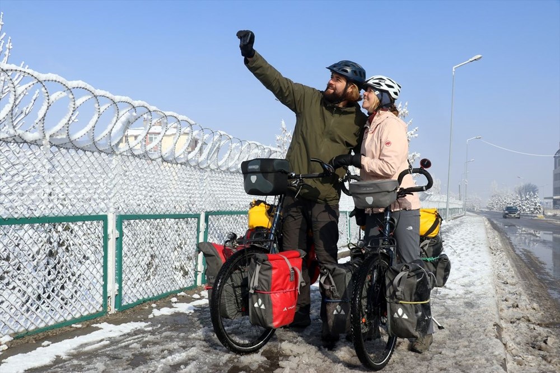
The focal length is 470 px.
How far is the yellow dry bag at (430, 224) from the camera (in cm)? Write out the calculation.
Edge pixels: (430, 208), (430, 237)
Actual size ≈ 27.0 cm
Size in the image = 237 - 208 = 29 px
Distance from the camera = focal length · actual size / size in the image = 470 · 27.0 / 29 = 437.6 cm
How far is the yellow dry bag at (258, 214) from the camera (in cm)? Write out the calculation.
Edge pixels: (260, 200), (260, 227)
Actual size ≈ 22.9 cm
Size in the image = 227 - 200 = 27 px
Distance from the camera = focal length · actual size / size in the image = 470 · 22.9 / 27 = 398.6 cm
